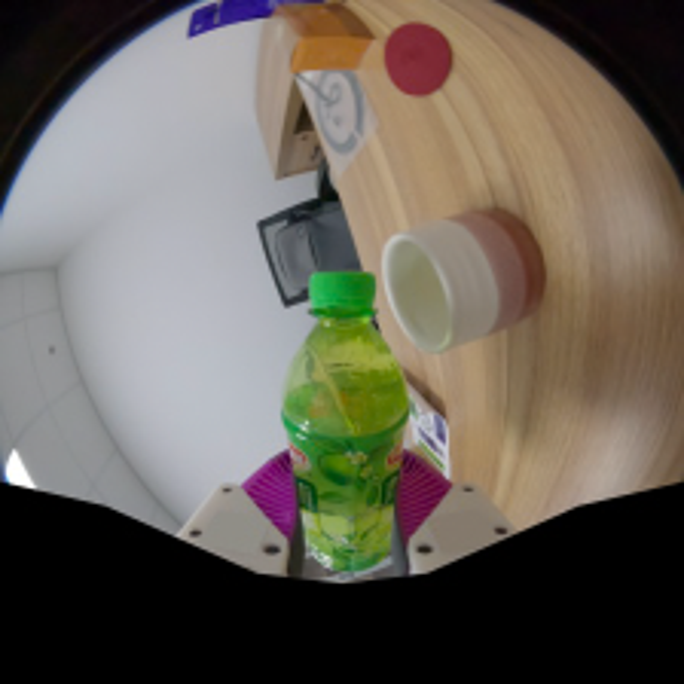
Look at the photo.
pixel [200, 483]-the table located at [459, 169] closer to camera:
The table located at [459, 169]
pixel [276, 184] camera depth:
129 cm
